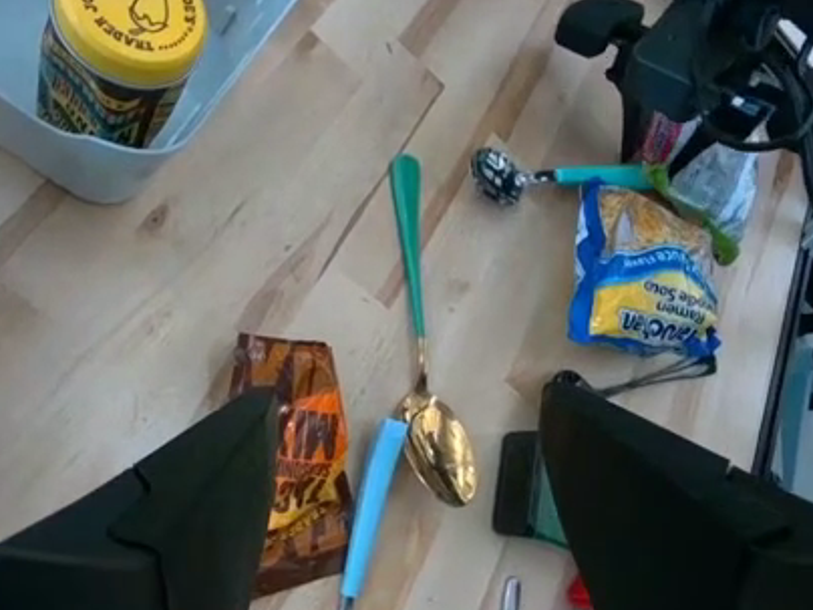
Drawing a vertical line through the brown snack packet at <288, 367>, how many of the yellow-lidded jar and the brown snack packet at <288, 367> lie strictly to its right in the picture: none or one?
None.
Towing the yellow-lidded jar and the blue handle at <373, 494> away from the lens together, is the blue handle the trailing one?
No.
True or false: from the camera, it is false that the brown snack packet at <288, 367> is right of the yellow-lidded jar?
False.
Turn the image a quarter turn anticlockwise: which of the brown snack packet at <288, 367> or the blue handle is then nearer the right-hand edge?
The blue handle.
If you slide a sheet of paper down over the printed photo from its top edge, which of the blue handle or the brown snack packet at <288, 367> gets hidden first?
The brown snack packet.
